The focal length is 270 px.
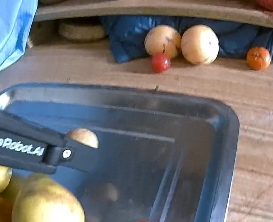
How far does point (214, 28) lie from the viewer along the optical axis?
338 mm

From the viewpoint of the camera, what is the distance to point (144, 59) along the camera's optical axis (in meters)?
0.371

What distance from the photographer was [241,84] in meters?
0.302

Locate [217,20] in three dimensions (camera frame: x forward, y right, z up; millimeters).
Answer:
(331, 103, 123)

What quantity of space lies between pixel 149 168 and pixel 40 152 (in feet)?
0.368

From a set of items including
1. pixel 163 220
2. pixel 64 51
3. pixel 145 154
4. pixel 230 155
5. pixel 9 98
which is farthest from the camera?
pixel 64 51

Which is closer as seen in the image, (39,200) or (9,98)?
(39,200)

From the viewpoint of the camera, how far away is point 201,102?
26.3 cm

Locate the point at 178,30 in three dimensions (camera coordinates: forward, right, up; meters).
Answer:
(0.358, 0.057, 0.113)

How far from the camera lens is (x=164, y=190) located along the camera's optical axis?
20.9 cm

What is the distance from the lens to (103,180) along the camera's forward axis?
22.6 centimetres

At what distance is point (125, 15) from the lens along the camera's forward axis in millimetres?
375

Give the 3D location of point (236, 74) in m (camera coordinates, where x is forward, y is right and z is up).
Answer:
(0.319, 0.122, 0.050)

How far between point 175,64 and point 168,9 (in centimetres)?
7.7

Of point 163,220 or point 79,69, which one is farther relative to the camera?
point 79,69

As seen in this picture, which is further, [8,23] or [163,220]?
[8,23]

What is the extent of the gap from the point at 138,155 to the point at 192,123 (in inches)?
2.47

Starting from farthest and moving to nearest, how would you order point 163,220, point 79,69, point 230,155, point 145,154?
point 79,69 > point 145,154 > point 230,155 > point 163,220

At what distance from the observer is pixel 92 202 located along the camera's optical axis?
211 millimetres

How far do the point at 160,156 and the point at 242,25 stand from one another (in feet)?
0.716

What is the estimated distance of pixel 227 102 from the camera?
0.917 ft

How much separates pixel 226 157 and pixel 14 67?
0.384m

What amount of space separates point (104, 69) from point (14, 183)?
0.194m
